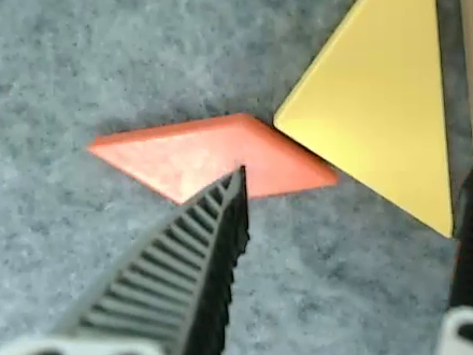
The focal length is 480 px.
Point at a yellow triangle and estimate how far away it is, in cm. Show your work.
Position in the image: (364, 108)
Edges: (296, 86), (440, 75)
Apparent size = √((440 - 296)² + (86 - 75)²) = 144 px
True size ≈ 4.1 cm
Distance from the camera = focal length · true size / apparent size = 480 · 4.1 / 144 = 13.7 cm
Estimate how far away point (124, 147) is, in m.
0.138
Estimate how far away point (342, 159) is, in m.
0.144
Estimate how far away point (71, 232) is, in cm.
16.0
